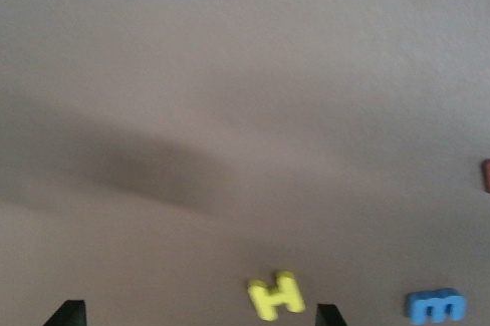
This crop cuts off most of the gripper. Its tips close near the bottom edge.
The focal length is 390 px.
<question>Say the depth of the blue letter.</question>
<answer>approximately 11 inches</answer>
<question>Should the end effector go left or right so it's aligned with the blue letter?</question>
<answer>right</answer>
